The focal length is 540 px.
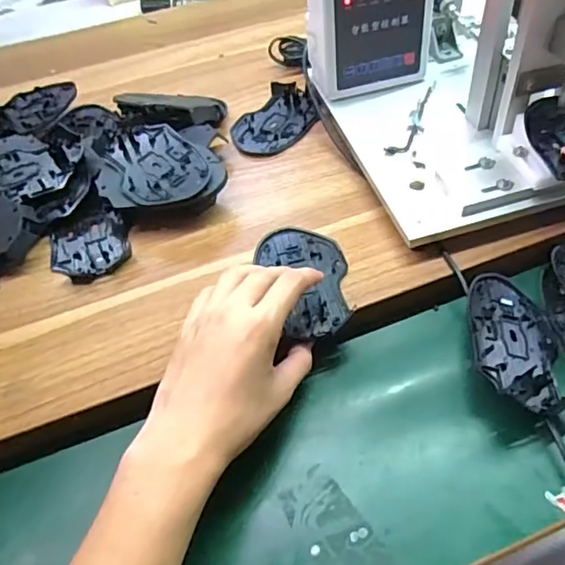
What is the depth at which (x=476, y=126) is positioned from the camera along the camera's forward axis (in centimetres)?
50.0

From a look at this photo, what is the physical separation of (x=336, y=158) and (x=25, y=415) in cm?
34.5

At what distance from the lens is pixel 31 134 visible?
0.569 meters

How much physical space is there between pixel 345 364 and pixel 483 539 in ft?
0.490

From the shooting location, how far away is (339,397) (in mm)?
399

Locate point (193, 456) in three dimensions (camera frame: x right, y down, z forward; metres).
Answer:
(-0.050, 0.098, 0.308)

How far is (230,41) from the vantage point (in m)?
0.707

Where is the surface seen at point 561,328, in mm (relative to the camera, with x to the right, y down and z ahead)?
(216, 35, 411)

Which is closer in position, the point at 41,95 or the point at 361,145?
the point at 361,145

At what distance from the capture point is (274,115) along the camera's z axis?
1.912 ft

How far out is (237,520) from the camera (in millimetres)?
350

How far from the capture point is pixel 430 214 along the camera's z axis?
0.432 m

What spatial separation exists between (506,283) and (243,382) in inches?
9.08

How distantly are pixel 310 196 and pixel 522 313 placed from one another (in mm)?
211

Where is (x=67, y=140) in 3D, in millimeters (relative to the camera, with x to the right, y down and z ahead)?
(-206, -137, 533)

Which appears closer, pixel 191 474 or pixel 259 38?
pixel 191 474

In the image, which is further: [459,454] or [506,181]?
[506,181]

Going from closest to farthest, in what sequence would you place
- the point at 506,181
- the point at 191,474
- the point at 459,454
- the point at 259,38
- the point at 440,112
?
the point at 191,474 → the point at 459,454 → the point at 506,181 → the point at 440,112 → the point at 259,38

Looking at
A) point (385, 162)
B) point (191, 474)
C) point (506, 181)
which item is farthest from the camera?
point (385, 162)

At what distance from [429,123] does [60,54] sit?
0.532m

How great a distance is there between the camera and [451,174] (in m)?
0.452

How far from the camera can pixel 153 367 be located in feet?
1.302

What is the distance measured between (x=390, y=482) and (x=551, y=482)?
0.105m
